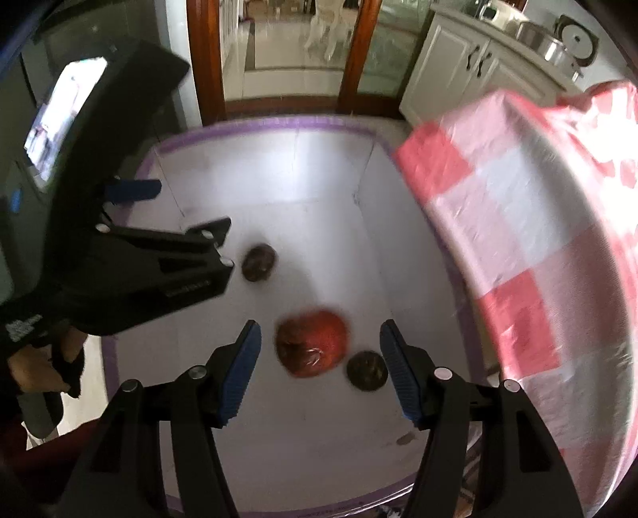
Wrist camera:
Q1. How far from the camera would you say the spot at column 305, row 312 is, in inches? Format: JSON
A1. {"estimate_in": 9.8}

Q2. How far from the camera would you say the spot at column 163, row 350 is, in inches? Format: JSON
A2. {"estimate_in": 7.4}

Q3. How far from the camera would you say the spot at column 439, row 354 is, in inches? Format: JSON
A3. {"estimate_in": 7.0}

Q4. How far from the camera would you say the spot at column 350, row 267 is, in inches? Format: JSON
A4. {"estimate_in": 11.0}

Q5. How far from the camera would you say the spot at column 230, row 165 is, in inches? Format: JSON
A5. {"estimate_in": 9.5}

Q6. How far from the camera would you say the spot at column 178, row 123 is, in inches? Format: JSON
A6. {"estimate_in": 37.4}

